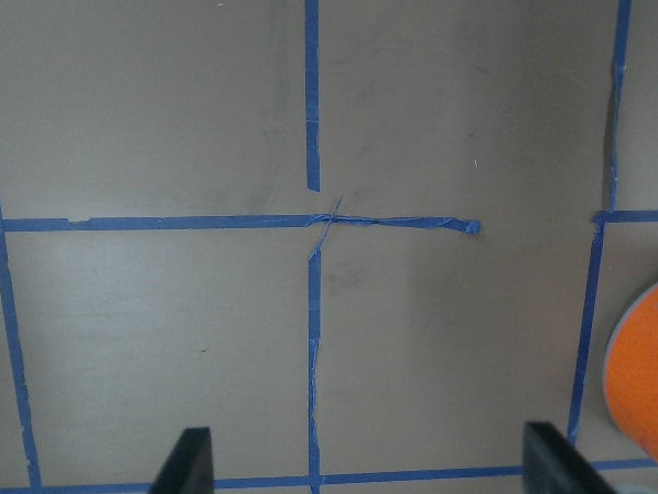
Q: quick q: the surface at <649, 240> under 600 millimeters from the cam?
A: Yep.
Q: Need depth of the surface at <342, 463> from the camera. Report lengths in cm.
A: Estimated at 45.4 centimeters.
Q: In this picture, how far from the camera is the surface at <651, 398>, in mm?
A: Estimated at 374 millimeters.
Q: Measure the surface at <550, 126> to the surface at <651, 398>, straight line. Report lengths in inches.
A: I'd say 8.5 inches.
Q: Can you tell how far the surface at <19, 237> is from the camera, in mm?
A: That's 392 millimeters.
